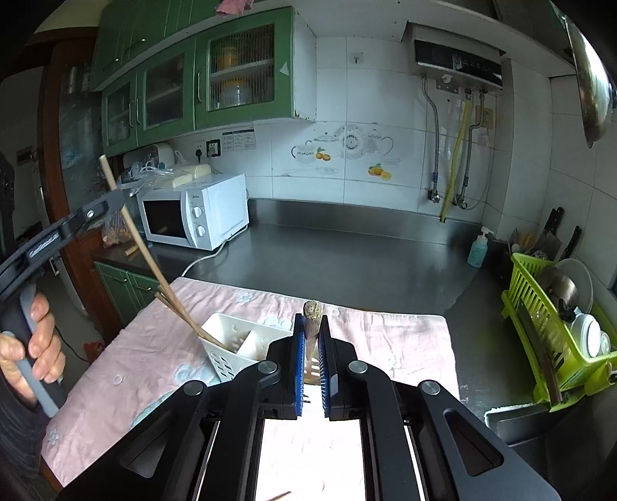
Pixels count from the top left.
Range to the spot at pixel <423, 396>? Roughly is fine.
6 cm
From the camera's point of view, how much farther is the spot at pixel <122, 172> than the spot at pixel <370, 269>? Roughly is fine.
20 cm
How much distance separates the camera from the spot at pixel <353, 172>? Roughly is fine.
94 cm
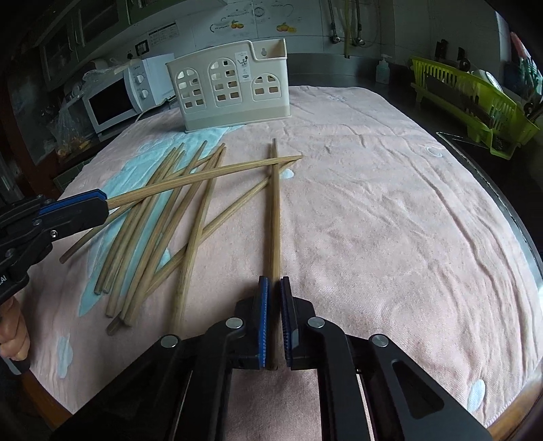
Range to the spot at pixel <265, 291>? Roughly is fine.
11 cm
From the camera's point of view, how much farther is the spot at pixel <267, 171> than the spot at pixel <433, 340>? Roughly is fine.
13 cm
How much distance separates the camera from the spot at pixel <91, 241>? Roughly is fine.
18 cm
